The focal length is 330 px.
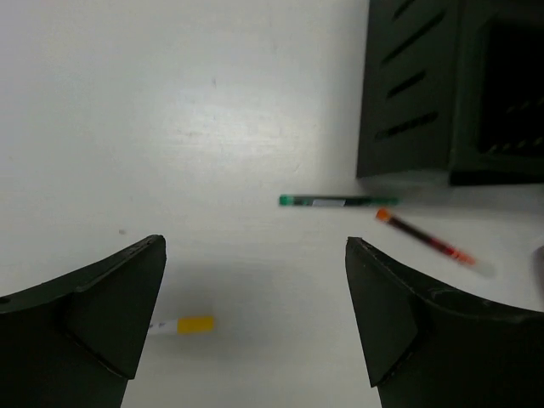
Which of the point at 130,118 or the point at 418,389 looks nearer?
the point at 418,389

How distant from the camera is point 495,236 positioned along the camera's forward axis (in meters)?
0.341

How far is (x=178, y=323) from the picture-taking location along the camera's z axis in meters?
0.294

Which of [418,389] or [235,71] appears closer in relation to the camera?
[418,389]

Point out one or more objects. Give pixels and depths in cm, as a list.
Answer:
- dark slim pen (336,201): 30.9 cm

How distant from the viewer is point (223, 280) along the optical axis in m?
0.300

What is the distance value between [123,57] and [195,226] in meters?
0.157

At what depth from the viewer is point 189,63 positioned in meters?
0.290

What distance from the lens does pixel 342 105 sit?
311 millimetres

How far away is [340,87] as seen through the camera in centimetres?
31.1

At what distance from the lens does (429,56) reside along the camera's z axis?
0.214 m

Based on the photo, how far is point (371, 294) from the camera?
0.365 ft

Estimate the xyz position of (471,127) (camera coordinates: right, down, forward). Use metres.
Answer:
(0.118, -0.046, 0.189)

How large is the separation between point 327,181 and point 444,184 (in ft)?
0.402

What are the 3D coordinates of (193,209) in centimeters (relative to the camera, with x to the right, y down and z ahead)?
(-6.4, 0.2, 29.4)

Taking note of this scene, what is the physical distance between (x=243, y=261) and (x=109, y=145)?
15.3cm

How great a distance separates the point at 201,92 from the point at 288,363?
26.0 cm
